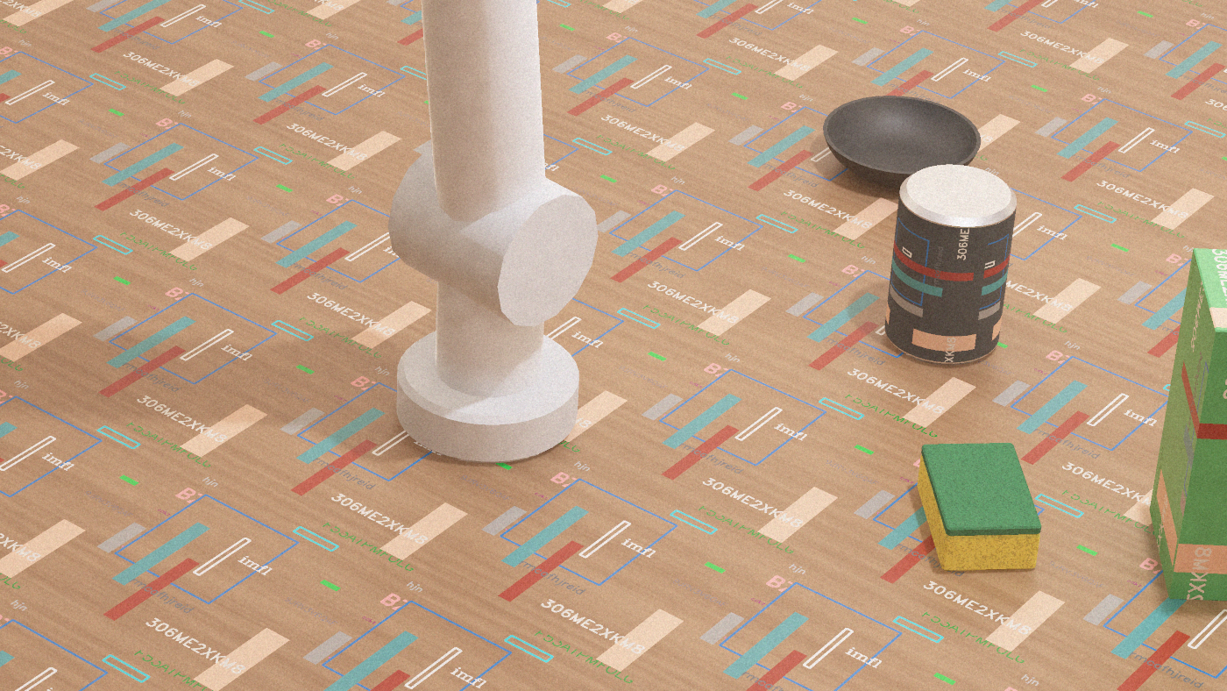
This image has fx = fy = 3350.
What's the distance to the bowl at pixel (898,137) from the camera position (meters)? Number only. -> 2.37
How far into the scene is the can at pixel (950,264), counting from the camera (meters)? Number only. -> 2.09
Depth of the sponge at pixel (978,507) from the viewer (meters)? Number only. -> 1.96
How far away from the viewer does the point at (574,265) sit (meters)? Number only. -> 1.99
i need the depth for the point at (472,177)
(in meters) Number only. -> 1.93
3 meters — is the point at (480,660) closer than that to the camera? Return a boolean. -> true
